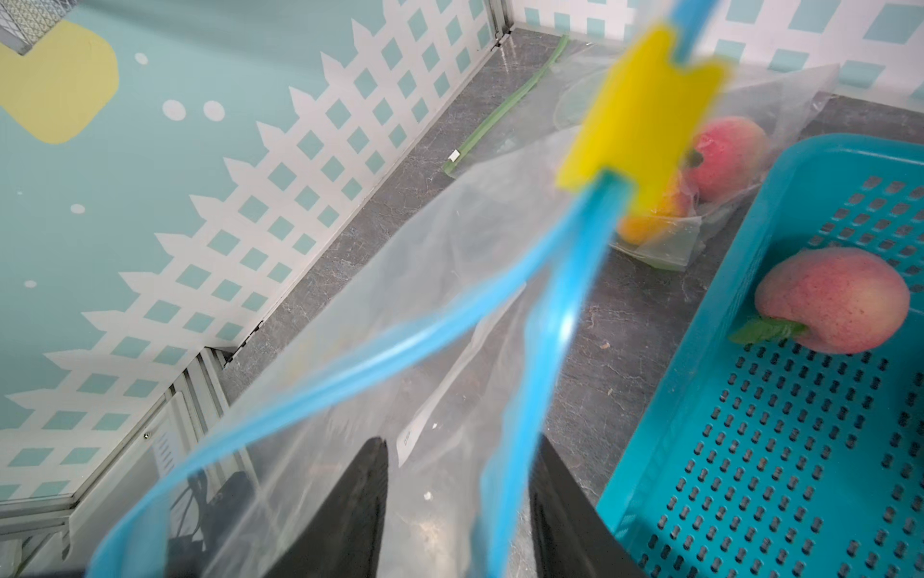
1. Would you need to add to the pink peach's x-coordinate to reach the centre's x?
no
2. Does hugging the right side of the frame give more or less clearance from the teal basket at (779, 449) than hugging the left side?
less
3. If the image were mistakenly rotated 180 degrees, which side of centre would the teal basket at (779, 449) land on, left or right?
left
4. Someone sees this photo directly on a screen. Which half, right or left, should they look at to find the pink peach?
right
